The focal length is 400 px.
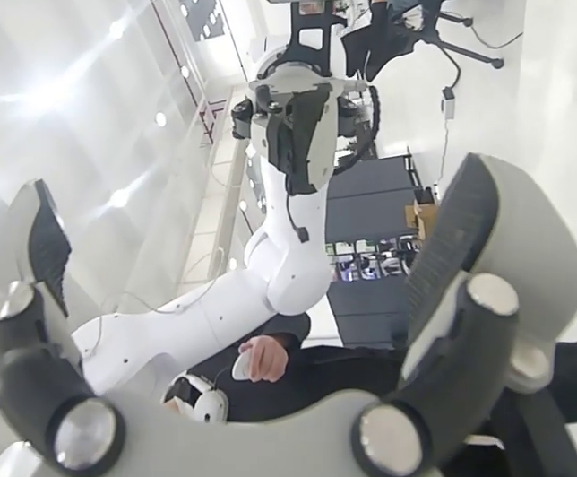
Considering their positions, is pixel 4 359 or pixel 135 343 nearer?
pixel 4 359

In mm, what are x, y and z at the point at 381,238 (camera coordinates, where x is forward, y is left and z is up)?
(4786, -1020, 63)

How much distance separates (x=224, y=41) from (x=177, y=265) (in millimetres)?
3920

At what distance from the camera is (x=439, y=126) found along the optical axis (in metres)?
3.747

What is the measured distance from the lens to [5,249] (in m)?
0.087

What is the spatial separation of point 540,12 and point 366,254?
455.3cm

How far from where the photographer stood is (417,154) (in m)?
4.566

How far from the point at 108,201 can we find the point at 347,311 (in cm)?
329.6

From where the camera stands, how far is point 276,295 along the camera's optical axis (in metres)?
0.557

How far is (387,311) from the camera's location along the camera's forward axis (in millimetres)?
5007

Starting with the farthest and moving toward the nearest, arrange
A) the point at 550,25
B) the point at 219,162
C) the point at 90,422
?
the point at 219,162, the point at 550,25, the point at 90,422

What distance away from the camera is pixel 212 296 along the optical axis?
55.8cm

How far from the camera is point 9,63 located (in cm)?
367.8

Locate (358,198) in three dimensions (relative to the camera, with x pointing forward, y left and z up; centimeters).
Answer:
(464.6, -76.8, 49.8)

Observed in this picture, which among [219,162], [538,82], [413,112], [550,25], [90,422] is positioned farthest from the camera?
[219,162]

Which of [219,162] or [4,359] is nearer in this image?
[4,359]

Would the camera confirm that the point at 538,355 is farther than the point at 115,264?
No

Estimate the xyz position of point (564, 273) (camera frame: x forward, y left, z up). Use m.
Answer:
(0.084, -0.050, -0.005)

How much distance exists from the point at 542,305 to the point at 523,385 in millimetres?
14

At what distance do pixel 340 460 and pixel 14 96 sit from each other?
16.361ft

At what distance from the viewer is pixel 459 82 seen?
303.4cm

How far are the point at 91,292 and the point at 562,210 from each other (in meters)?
5.182

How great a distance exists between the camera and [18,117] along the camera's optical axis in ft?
12.563
